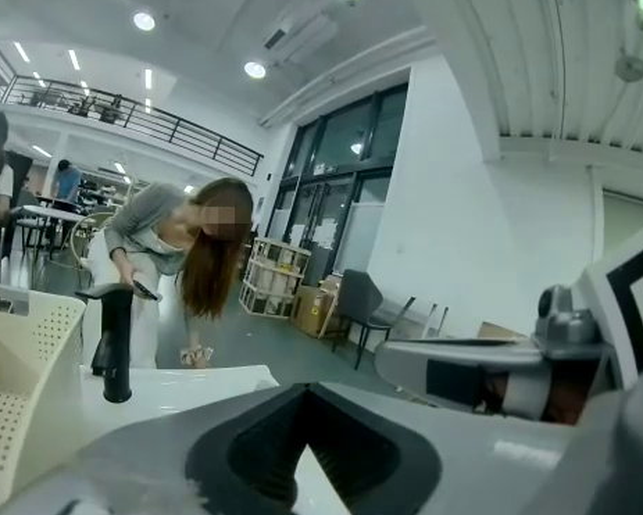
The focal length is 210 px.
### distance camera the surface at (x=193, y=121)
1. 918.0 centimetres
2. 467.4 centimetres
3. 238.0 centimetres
2

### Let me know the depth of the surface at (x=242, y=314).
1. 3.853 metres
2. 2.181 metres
2

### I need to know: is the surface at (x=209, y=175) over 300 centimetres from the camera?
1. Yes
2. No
1

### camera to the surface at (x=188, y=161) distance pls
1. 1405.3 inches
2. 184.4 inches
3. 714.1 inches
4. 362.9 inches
2

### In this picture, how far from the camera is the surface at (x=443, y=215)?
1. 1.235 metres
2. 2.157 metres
2

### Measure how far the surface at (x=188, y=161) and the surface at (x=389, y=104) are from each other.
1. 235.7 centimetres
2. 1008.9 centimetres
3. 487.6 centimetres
3

